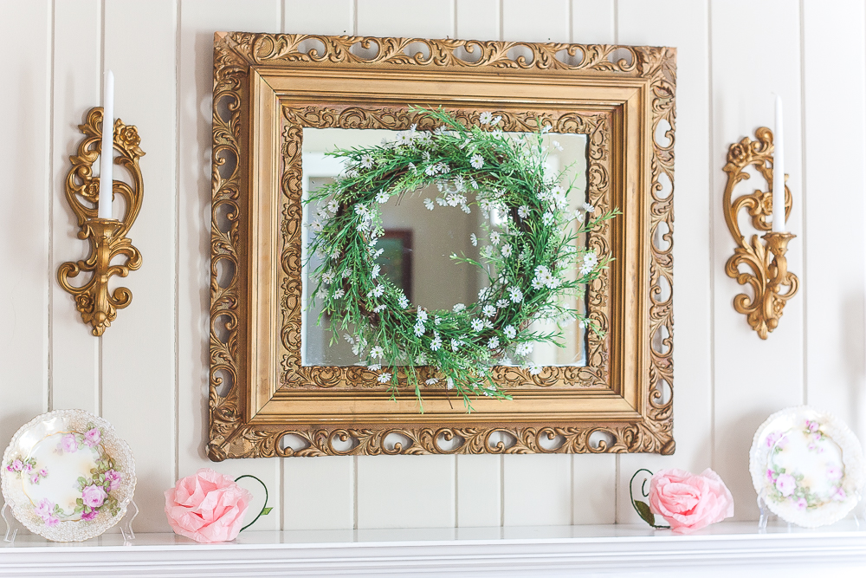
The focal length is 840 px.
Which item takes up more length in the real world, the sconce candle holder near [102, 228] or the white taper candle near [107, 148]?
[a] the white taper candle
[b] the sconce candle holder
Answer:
b
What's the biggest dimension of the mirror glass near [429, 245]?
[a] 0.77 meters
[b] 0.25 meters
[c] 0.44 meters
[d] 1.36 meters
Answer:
c
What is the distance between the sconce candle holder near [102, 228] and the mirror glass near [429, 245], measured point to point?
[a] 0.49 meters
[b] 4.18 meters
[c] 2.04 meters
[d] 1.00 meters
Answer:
a
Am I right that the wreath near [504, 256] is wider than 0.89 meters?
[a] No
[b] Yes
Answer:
a
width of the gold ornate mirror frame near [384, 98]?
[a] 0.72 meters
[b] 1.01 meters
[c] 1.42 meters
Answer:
a
